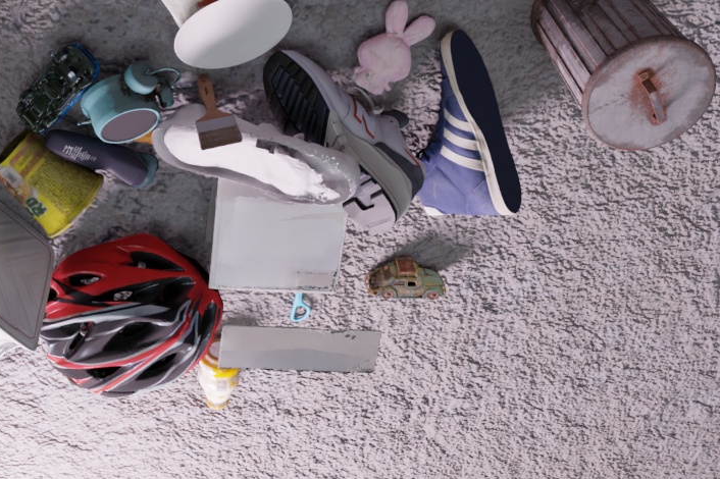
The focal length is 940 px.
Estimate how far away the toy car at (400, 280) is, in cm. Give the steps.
Edges: (366, 280), (444, 280)
Real size across the view ≈ 10.6 cm
Apparent size = 444 - 366 = 78 px
Distance from the camera = focal length * real size / apparent size = 940 * 10.6 / 78 = 127.7 cm
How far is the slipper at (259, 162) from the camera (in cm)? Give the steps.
Edges: (158, 126), (355, 190)
Real size across the view ≈ 23.3 cm
Apparent size = sqrt((355 - 158)^2 + (190 - 126)^2) = 207 px
Distance from the camera = focal length * real size / apparent size = 940 * 23.3 / 207 = 105.8 cm
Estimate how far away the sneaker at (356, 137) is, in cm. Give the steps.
Edges: (278, 49), (400, 217)
Real size across the view ≈ 24.1 cm
Apparent size = sqrt((400 - 278)^2 + (217 - 49)^2) = 208 px
Distance from the camera = focal length * real size / apparent size = 940 * 24.1 / 208 = 108.9 cm
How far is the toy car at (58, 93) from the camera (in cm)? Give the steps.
Edges: (88, 50), (23, 123)
Real size across the view ≈ 11.2 cm
Apparent size = sqrt((88 - 23)^2 + (123 - 50)^2) = 98 px
Distance from the camera = focal length * real size / apparent size = 940 * 11.2 / 98 = 107.4 cm
